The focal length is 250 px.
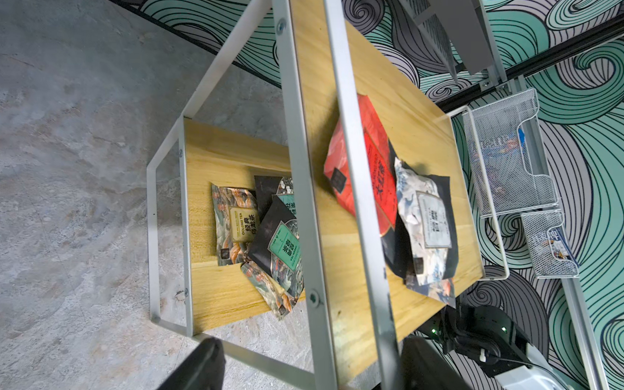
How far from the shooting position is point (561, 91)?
0.63 metres

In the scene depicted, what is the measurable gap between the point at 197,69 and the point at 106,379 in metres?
0.46

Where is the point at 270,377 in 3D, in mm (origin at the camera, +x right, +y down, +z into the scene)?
(-73, 304, 425)

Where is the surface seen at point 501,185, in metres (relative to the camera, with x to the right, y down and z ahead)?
(0.477, -0.021, 0.627)

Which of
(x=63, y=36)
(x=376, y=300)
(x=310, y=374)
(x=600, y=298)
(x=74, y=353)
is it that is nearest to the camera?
(x=376, y=300)

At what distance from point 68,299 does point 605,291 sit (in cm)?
97.3

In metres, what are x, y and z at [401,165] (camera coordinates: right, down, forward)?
(0.068, -0.020, 0.190)

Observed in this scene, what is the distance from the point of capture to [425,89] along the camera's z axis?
746 mm

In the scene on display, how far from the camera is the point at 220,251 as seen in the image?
0.24 metres

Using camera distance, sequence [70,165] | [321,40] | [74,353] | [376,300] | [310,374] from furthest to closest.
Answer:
[70,165] > [74,353] > [321,40] > [310,374] > [376,300]

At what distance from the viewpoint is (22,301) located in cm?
25.7

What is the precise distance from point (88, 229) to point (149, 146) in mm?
135

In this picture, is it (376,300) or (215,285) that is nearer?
(376,300)

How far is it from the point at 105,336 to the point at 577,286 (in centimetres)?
89.7

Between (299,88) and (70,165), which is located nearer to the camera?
(299,88)

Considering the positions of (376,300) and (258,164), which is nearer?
(376,300)

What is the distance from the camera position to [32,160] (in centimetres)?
28.9

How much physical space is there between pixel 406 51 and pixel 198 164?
568 millimetres

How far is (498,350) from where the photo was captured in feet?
1.12

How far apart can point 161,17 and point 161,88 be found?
135 mm

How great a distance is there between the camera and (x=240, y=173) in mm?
292

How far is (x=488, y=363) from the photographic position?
1.137 feet

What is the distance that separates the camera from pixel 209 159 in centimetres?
26.8
